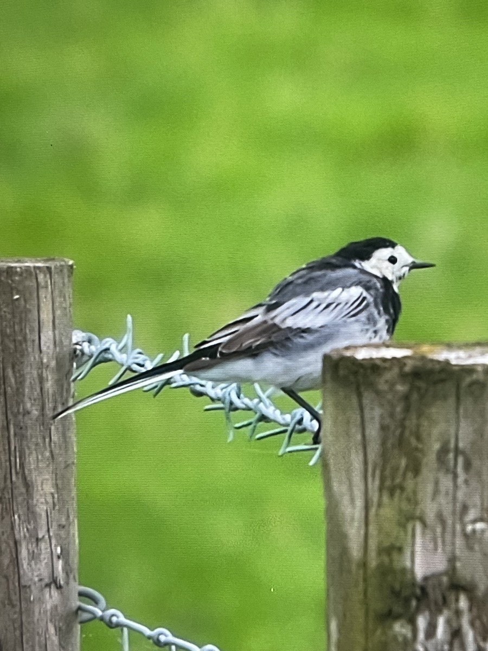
measured depth of the bird at (x=295, y=325) ... 0.568 metres
the bird at (x=295, y=325) max extent ... 0.170 metres
